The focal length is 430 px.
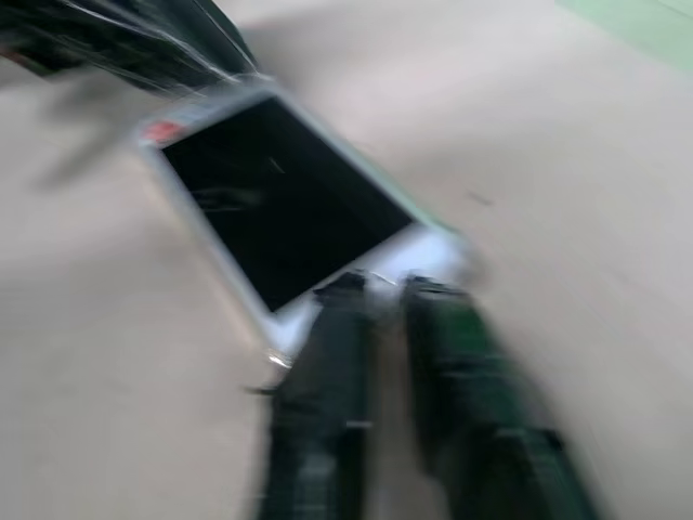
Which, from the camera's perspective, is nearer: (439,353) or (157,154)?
(439,353)

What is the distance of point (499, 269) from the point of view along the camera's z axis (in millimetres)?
111

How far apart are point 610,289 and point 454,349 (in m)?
0.062

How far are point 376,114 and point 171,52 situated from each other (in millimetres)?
71

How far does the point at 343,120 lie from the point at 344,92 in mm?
18

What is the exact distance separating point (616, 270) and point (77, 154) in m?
0.179

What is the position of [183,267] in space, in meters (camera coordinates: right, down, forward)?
(-0.045, 0.002, 0.123)

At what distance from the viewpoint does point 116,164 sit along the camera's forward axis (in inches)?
5.93

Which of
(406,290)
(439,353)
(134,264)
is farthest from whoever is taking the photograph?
(134,264)

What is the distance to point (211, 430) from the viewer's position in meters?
0.094

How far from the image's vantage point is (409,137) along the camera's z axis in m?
0.145

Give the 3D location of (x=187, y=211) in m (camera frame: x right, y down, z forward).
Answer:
(-0.046, -0.014, 0.128)

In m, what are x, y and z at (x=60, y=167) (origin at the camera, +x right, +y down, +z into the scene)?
(-0.101, -0.034, 0.153)

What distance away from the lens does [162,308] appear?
4.56 inches

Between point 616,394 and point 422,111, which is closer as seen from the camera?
point 616,394

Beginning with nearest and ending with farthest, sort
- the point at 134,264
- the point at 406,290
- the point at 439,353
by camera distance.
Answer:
1. the point at 439,353
2. the point at 406,290
3. the point at 134,264

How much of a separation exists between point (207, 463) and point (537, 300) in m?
0.085

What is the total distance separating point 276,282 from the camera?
4.29 inches

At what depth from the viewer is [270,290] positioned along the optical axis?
0.108 meters

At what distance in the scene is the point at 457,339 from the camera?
0.069 meters

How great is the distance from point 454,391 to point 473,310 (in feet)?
0.072

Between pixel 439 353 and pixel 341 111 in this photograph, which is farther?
pixel 341 111

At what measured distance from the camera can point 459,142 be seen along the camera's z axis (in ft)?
0.463
